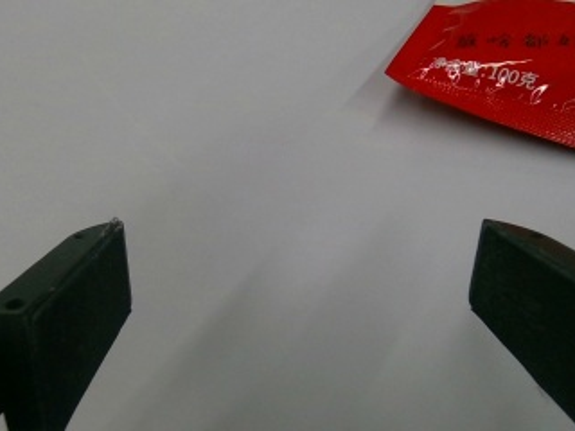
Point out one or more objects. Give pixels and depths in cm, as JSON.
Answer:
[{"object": "packet", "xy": [523, 76], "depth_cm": 14.8}]

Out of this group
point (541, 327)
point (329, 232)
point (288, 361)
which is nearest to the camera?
point (541, 327)

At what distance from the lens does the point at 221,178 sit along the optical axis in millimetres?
162

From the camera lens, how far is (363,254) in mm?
139

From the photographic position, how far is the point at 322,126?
0.170 metres

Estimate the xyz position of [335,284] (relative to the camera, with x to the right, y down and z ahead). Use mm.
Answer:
(16, 24, 135)

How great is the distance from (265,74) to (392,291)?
0.120 meters

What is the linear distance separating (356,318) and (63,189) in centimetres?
13.7

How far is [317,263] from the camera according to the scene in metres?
0.139

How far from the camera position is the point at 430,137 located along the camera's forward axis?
6.36 inches

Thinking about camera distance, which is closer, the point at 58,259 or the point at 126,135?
the point at 58,259

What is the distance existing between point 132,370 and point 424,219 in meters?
0.114

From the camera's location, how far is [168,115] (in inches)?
7.23

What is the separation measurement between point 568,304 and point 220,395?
9.5 cm

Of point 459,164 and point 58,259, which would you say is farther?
point 459,164

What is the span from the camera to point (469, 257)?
13.5 cm

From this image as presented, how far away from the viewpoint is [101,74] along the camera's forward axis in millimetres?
204

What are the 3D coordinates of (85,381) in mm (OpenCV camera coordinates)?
(-40, 33, 74)
